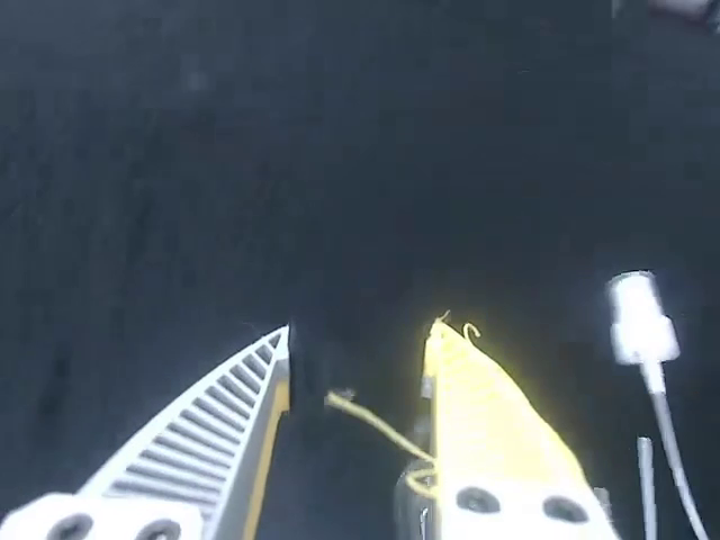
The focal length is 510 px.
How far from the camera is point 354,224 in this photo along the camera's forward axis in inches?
10.32

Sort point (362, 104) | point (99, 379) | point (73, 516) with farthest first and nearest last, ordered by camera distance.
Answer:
point (362, 104)
point (99, 379)
point (73, 516)

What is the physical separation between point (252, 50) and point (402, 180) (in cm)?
12.1

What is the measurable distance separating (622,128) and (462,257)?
0.491ft

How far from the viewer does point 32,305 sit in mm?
221

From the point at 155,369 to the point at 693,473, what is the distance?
24.5cm

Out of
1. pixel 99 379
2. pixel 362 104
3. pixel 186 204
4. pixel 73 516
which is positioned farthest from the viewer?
pixel 362 104

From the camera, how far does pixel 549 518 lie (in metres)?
0.07

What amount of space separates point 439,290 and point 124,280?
5.84 inches

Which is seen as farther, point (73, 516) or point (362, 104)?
point (362, 104)

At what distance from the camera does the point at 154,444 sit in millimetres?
89

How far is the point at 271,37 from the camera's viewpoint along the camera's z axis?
0.31 meters

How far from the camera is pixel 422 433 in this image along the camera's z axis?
221mm

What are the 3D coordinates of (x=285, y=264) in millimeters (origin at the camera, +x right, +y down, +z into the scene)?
(-30, 1, 247)

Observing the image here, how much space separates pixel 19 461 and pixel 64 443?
1.7 centimetres

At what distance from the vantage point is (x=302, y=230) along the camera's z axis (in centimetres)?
25.6

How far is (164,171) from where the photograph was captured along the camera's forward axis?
259 mm

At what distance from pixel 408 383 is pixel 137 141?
0.599ft

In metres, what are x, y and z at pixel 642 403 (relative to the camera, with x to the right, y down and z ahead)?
(0.140, 0.066, 0.242)

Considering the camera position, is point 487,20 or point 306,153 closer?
point 306,153

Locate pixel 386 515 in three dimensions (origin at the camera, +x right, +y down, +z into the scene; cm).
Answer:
(1.6, 10.2, 20.7)

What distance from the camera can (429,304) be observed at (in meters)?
0.25
